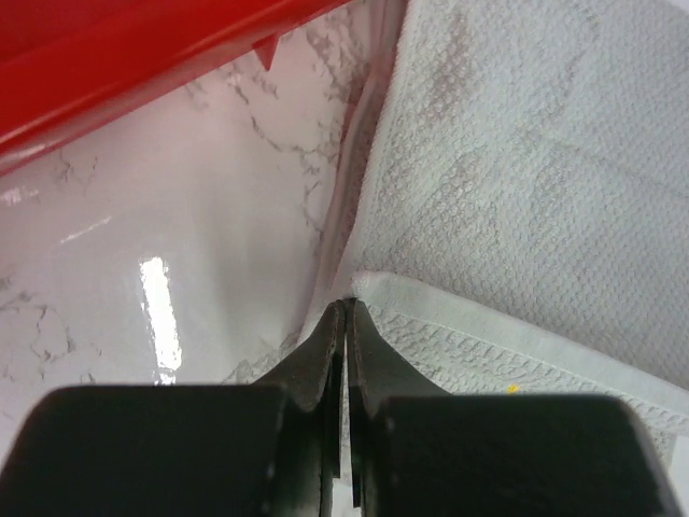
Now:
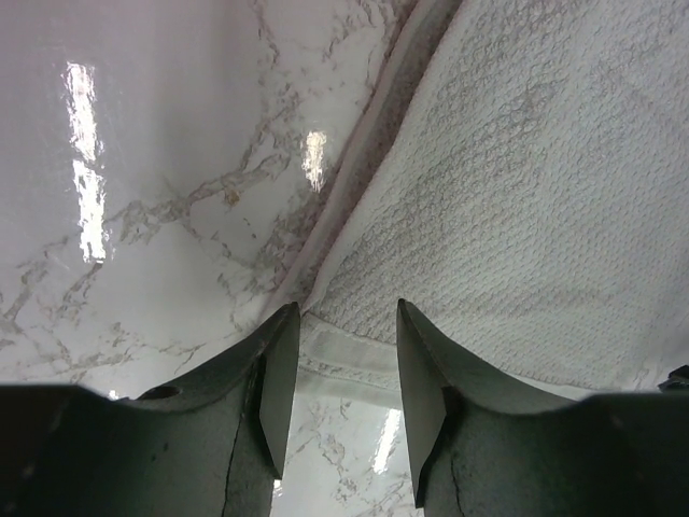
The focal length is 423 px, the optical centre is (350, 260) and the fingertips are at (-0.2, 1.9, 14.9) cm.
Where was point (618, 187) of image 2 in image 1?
[583, 224]
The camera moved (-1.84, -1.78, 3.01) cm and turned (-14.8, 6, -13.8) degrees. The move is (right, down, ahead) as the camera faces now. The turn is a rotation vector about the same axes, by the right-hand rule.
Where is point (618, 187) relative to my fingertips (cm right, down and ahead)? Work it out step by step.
In image 1: (583, 224)
Lens distortion: small
Without the rotation = (583, 224) rotated by (14.8, -6, 13.8) degrees = (551, 167)
Parallax in x = 551 - 618 = -67 px
Pixels from centre = 551 - 350 = 201 px
Depth = (focal length · move right - pixels from centre · move ahead) / parallax = (423 · (-1.84) - 201 · 3.01) / (-67) = (-778.32 - 605.01) / (-67) = -1383.33 / (-67) = 20.6 cm
Right of the camera ≈ 13.2 cm
Down from the camera ≈ -3.6 cm
Offset = (right, down, depth) - fingertips = (13.2, -3.6, 20.6) - (-0.2, 1.9, 14.9) = (13.4, -5.5, 5.7) cm
Would closing now pinch that exact spot? no
